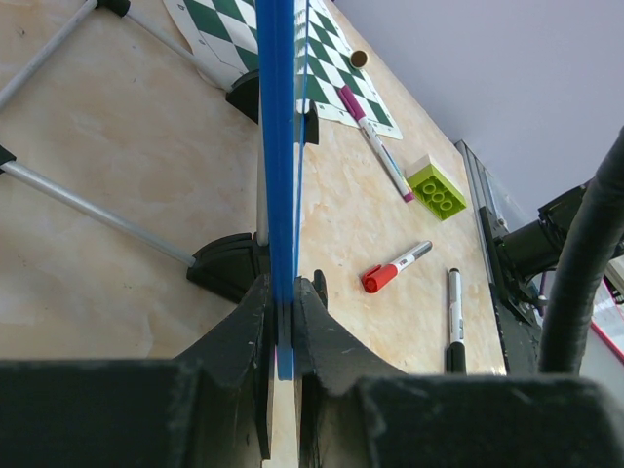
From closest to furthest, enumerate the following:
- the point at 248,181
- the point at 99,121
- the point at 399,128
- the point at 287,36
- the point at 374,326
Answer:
the point at 287,36, the point at 99,121, the point at 248,181, the point at 374,326, the point at 399,128

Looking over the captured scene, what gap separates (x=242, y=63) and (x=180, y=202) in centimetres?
16.8

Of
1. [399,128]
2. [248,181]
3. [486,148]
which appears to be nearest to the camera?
[248,181]

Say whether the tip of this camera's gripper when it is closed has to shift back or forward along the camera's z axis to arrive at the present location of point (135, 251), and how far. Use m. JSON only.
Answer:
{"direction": "forward", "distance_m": 0.025}

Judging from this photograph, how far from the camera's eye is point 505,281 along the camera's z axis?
20.55 inches

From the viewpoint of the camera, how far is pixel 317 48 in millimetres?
481

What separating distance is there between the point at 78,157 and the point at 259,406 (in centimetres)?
14.6

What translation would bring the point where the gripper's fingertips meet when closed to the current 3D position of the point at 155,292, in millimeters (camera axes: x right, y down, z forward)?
(-55, 5, 23)

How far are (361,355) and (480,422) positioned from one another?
1.98 inches

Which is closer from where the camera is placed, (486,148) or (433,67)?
(433,67)

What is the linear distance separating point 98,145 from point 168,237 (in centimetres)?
5.3

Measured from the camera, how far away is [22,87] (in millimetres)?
172

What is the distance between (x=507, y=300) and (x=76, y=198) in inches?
18.49

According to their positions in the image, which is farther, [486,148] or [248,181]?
[486,148]

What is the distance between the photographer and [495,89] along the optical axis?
74.8 cm

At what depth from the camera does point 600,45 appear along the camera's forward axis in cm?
68.6

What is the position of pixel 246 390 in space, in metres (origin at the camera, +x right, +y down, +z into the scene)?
(-0.010, 0.023, 0.062)

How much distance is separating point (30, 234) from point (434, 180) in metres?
0.398

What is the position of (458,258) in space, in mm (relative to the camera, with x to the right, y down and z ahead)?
(158, 27, 470)

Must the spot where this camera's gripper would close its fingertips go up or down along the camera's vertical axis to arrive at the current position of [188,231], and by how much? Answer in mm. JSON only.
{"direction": "up", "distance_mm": 20}

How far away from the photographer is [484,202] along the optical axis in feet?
2.245

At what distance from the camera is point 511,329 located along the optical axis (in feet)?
1.552

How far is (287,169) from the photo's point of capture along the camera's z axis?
0.082 m

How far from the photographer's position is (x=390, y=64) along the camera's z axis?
2.454ft

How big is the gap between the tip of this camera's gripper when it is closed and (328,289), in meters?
0.118

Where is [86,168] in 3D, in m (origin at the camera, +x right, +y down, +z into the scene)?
(-0.098, -0.029, 0.176)

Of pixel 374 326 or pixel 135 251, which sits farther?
pixel 374 326
